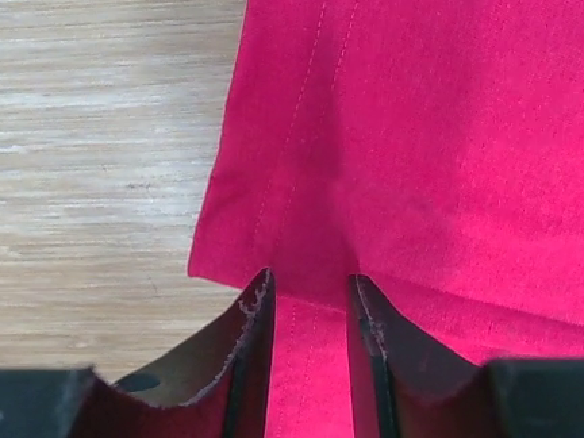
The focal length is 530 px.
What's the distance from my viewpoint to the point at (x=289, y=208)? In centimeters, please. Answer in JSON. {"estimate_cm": 15.2}
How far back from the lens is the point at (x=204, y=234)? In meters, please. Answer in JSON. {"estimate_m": 0.157}
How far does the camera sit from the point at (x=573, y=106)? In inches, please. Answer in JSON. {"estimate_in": 5.1}
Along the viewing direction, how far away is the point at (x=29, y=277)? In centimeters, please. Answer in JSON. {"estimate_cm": 17.5}
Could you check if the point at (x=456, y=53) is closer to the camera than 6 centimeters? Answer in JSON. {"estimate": false}
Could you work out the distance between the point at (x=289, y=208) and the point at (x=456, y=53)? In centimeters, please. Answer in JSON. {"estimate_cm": 6.1}
